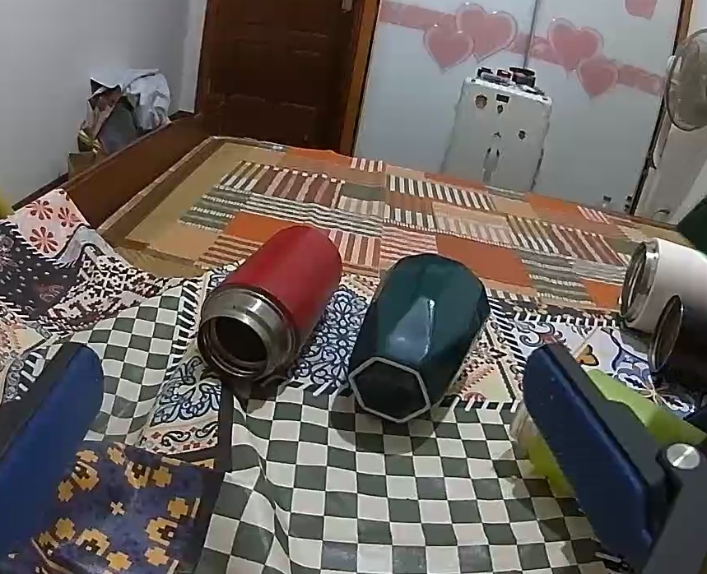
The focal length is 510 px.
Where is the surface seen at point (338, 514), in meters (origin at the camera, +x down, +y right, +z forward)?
(0.103, -0.005, 0.211)

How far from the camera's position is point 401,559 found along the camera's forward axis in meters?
0.19

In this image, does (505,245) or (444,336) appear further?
(505,245)

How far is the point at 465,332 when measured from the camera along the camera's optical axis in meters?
0.27

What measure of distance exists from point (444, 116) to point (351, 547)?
2.13 m

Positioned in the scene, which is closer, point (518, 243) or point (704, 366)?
point (704, 366)

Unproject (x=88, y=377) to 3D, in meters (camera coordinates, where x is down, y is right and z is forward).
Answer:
(0.021, -0.056, 0.098)

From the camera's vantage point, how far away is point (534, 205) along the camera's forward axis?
1.34 metres

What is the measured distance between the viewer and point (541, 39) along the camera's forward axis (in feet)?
6.27

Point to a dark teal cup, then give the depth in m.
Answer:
(420, 335), 0.254 m

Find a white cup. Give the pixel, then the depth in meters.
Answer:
(692,278), 0.352 meters

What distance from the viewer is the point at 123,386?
0.29 meters

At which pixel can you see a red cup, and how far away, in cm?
[272,311], 26.1 cm

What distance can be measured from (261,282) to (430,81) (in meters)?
2.02

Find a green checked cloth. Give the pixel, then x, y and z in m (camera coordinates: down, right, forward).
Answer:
(379, 537), at (0.110, 0.013, 0.202)

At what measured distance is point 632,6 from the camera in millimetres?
1784

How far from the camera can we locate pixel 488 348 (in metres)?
0.36

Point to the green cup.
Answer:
(655, 418)

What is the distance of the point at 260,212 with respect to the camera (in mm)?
958

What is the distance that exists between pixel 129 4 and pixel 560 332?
2.10 m

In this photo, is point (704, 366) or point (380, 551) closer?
point (380, 551)

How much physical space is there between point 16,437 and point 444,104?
2223 mm
